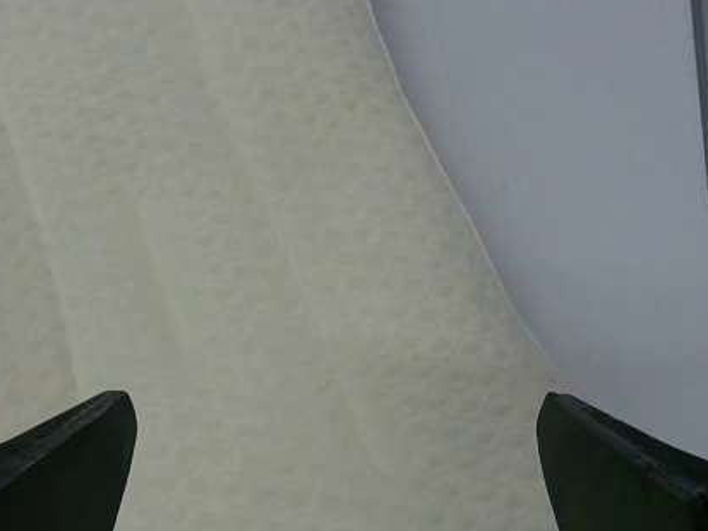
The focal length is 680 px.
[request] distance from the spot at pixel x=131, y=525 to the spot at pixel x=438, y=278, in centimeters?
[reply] approximately 18.5 centimeters
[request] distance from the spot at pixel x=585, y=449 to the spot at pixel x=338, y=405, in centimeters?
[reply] approximately 20.8 centimeters
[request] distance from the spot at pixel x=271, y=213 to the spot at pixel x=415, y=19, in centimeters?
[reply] approximately 21.9 centimeters
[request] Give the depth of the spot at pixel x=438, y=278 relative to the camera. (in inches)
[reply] approximately 13.5 inches
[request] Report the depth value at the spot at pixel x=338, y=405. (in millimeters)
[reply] approximately 319 millimeters
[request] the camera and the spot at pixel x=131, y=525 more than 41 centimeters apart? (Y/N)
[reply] N
